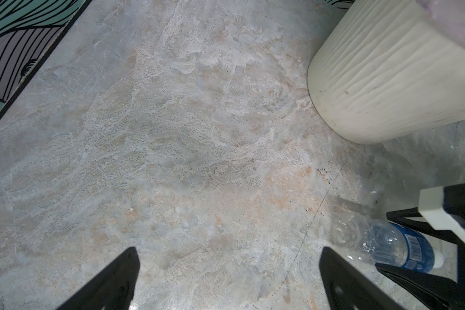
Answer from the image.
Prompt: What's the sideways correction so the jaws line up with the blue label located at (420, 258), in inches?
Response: Close to 10.5 in to the right.

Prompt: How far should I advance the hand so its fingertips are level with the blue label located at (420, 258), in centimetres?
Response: Around 10.2 cm to go.

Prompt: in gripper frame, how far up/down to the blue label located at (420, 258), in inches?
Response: It's 6.1 in down.

